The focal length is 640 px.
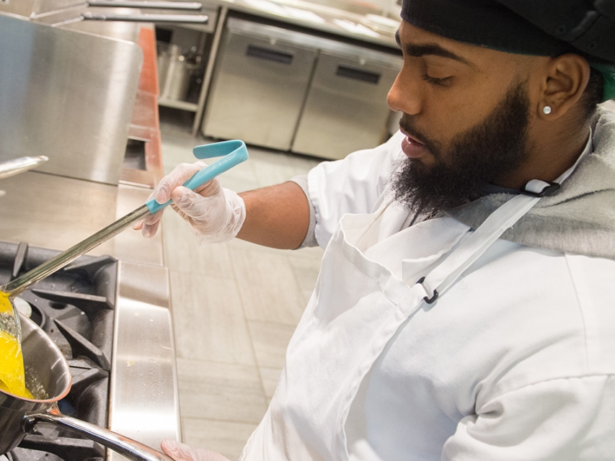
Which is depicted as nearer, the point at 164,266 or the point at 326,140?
the point at 164,266

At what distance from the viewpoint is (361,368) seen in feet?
3.00

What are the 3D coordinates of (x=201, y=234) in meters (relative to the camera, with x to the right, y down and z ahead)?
(-0.20, 0.01, 1.19)

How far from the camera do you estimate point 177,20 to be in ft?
5.21

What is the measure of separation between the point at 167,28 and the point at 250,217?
3.81 meters

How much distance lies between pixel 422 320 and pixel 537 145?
0.28 m

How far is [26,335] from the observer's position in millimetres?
873

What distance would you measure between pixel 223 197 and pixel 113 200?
485 millimetres

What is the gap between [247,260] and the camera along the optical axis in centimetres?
333

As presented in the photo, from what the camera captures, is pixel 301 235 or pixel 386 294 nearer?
pixel 386 294

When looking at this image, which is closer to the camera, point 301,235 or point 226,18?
point 301,235

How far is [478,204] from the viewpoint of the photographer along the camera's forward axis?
95 cm

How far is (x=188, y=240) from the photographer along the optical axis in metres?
3.31

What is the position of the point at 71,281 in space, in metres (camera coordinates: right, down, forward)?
(-0.46, 0.10, 1.22)

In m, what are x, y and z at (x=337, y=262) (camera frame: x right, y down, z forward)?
(0.05, 0.05, 1.08)

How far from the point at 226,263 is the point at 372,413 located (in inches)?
93.4

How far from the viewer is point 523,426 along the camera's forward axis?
2.41 feet

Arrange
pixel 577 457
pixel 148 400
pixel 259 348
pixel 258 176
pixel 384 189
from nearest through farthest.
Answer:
pixel 577 457 → pixel 148 400 → pixel 384 189 → pixel 259 348 → pixel 258 176

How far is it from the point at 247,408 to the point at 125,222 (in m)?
1.61

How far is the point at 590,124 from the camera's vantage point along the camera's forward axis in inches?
36.9

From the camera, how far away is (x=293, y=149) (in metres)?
4.79

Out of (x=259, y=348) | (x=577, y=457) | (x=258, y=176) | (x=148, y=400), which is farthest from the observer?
(x=258, y=176)

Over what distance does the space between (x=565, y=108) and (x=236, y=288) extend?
2.36m
